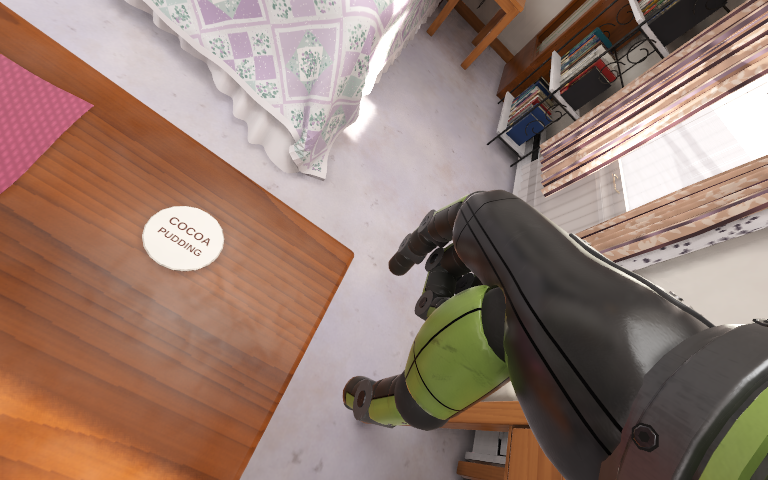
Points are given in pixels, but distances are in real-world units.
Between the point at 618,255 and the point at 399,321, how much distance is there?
2.727 feet

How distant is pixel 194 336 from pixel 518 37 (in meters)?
3.520

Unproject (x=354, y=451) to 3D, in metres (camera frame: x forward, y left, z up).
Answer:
(1.061, 0.094, -0.671)

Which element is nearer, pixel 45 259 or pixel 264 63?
pixel 45 259

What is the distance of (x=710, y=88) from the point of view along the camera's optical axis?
1311mm

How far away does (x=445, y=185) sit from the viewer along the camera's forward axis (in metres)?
1.870

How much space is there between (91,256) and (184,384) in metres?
0.140

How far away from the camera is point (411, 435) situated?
118.6 centimetres

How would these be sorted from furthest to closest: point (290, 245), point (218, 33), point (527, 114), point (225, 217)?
1. point (527, 114)
2. point (218, 33)
3. point (290, 245)
4. point (225, 217)

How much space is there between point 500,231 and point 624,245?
1.333 meters

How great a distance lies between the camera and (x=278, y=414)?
38.82 inches

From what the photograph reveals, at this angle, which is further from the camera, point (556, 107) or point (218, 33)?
point (556, 107)

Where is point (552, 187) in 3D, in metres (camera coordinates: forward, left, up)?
(1.745, -0.879, 0.274)

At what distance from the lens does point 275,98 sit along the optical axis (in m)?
1.207

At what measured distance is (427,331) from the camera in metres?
0.106

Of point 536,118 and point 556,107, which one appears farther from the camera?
point 556,107

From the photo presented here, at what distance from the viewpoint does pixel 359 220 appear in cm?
143.8

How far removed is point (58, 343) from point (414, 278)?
4.201 feet

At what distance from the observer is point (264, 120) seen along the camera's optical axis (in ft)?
4.098

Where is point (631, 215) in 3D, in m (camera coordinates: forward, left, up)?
(1.221, -0.904, 0.089)

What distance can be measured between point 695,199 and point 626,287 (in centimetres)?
135.6

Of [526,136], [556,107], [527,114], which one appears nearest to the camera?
[527,114]

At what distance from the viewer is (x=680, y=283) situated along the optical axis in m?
1.066
